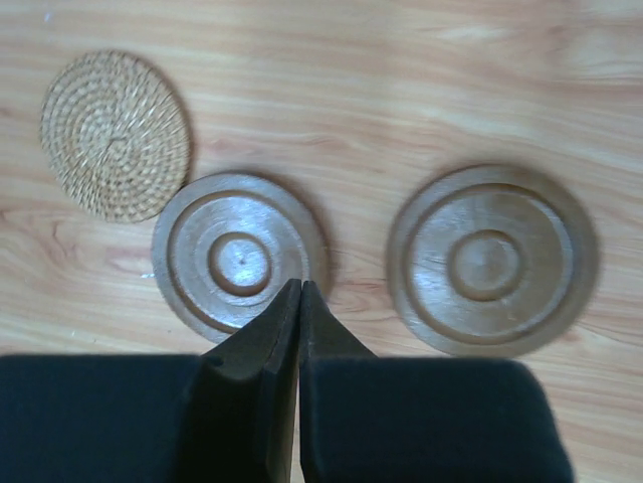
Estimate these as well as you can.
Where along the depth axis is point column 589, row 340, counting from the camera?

Close to 21.8 centimeters.

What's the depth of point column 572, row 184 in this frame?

Roughly 20.1 centimeters.

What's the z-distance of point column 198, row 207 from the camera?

22.8 centimeters from the camera.

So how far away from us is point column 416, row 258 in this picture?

Around 21.6 centimeters.

